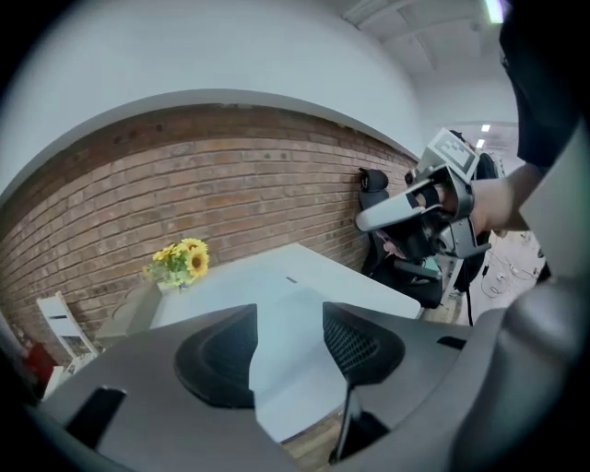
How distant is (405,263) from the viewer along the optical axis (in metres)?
0.607

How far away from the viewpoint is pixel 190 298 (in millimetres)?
360

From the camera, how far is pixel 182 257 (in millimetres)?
365

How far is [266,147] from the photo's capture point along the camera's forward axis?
1.845 ft

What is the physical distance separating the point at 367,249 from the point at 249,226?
1050mm

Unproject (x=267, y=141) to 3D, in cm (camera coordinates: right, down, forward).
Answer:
(-11.1, -43.2, 55.7)

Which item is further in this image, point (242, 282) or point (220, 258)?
point (220, 258)

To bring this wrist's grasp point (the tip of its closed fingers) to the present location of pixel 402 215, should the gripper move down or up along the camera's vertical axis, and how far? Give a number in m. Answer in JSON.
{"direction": "up", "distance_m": 0.076}

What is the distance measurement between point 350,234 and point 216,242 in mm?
877

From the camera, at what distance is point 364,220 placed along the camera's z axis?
0.502ft

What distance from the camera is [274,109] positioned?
1.727 ft

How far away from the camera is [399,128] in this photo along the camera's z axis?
892 millimetres

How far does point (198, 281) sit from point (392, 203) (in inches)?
23.16

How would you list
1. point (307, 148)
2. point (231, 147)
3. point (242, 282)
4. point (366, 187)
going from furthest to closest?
point (366, 187), point (307, 148), point (231, 147), point (242, 282)

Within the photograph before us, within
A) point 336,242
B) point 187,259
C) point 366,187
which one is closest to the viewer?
point 187,259

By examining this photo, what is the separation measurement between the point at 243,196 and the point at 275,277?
36.1cm

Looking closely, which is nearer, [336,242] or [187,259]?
[187,259]

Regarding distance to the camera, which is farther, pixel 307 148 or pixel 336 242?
pixel 336 242

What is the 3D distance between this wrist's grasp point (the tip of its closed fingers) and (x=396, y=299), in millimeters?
332

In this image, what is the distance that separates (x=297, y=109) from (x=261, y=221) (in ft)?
1.856

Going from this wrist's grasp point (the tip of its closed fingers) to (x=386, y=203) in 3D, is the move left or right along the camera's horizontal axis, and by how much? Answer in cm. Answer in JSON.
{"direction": "right", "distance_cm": 9.6}

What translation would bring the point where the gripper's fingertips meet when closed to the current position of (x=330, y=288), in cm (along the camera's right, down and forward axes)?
(10.2, 9.7, 26.9)

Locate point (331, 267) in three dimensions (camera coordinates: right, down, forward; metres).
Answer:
(0.139, 0.113, 0.478)

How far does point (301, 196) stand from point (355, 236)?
1.900ft

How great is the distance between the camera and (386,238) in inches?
6.92

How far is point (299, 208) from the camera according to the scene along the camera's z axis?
0.716 meters

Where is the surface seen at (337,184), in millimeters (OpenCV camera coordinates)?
(286, -323, 820)
